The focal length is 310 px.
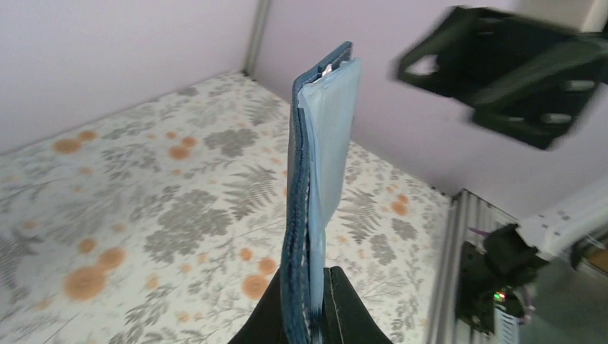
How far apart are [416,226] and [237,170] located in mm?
403

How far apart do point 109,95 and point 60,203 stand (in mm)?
240

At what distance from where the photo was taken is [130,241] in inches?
17.69

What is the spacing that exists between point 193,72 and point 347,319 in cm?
81.1

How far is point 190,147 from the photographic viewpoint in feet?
2.06

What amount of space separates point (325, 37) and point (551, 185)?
2.226ft

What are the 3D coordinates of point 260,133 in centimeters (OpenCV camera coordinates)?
(-10.5, -8.8, 73.4)

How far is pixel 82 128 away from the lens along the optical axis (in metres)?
0.57

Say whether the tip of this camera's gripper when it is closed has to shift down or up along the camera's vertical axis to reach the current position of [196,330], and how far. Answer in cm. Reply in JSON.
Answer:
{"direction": "down", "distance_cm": 17.0}

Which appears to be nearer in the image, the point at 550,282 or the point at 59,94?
the point at 59,94

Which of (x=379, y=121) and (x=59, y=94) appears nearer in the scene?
(x=59, y=94)

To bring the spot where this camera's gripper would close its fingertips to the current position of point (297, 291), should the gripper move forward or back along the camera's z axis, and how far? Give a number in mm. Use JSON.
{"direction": "back", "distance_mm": 25}

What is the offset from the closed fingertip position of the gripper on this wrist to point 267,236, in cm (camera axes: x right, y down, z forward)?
(-6.8, 7.9, 43.9)

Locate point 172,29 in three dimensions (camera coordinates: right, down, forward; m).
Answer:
(-0.275, -0.294, 0.637)

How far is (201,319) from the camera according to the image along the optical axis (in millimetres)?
406

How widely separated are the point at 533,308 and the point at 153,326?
668 mm

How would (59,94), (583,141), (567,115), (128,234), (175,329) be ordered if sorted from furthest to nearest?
(583,141) > (59,94) > (128,234) > (175,329) > (567,115)

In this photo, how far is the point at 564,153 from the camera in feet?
2.32

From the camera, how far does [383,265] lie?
1.876ft

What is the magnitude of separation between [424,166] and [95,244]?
0.78m

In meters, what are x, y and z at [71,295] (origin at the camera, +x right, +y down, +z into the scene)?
(-0.288, 0.153, 0.377)

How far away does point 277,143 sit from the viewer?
728 millimetres

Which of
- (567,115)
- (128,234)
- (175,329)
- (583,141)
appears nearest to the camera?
(567,115)

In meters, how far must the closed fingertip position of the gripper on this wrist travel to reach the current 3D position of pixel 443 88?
0.21

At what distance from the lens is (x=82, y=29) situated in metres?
0.48

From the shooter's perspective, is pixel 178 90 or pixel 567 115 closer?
pixel 567 115

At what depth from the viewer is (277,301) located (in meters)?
0.07
